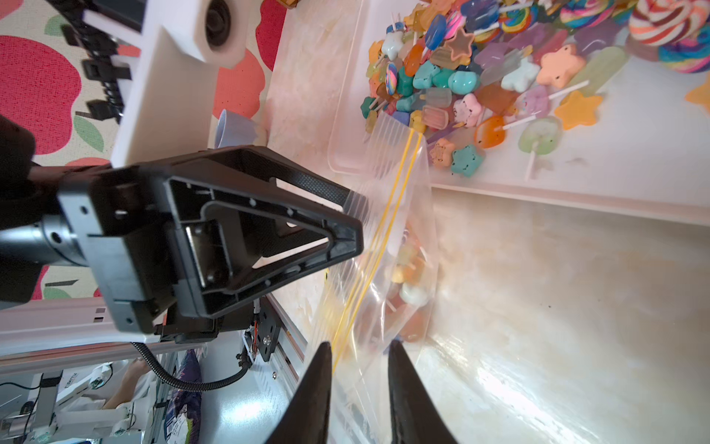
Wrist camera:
**What's the sideways correction so the jaws line up with the white tray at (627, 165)?**
Right by 14.7 cm.

**In the gripper's camera frame: up or down to point at the white tray?**
Up.

**10 cm forward along the gripper axis — would that still leave it short of the white tray? Return a boolean.**
False

